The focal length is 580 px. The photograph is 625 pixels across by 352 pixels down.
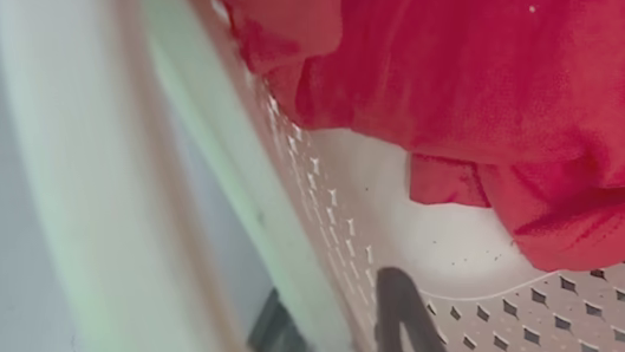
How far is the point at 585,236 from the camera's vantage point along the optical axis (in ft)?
0.754

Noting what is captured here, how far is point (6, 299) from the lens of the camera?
0.465 meters

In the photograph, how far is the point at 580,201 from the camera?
22.8 centimetres

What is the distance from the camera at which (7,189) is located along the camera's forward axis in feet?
1.483

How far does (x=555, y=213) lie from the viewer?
231 mm

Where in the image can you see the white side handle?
[78,199]
